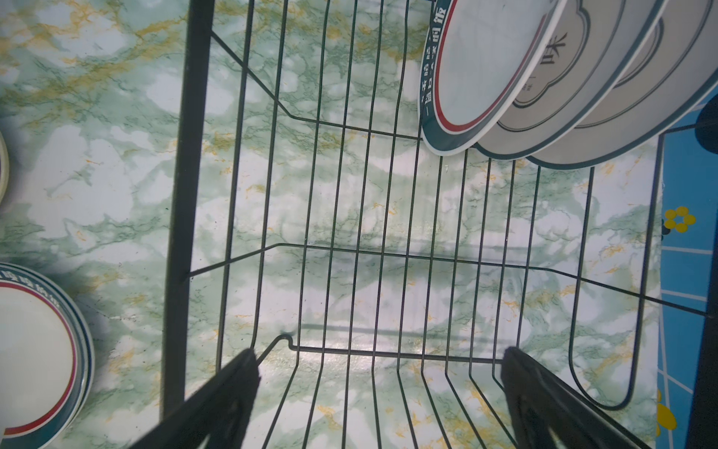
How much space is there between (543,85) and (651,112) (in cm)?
6.7

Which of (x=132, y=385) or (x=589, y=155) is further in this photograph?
(x=132, y=385)

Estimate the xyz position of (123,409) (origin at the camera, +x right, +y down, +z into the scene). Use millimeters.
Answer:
(-258, 182, 259)

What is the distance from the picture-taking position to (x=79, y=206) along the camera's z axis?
253 millimetres

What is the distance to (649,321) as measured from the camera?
31.8 cm

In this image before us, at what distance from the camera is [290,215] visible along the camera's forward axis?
0.271 metres

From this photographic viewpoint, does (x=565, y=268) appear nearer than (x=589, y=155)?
No

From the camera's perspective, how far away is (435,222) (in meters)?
0.282

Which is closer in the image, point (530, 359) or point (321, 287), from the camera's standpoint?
point (530, 359)

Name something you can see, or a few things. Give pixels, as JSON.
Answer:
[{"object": "black wire dish rack", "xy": [186, 155]}]

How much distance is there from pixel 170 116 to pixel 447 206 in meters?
0.308

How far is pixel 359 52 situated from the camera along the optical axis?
276mm

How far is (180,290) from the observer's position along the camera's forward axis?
125mm

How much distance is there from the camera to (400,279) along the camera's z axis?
281 mm

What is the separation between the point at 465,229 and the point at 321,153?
0.179 metres

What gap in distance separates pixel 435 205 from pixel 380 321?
5.34 inches

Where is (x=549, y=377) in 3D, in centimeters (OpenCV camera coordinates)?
(5.2, 4.3, 7.4)

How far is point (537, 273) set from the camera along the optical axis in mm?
297
